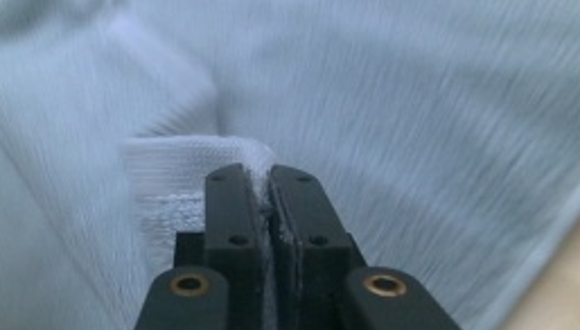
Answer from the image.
From the camera's viewpoint, the farther of the spot at pixel (x=319, y=44) and the spot at pixel (x=190, y=315) is the spot at pixel (x=319, y=44).
From the lens, the spot at pixel (x=21, y=132) is about 215 mm away.
The distance of the spot at pixel (x=493, y=10) from the spot at pixel (x=199, y=98) is about 121 mm.
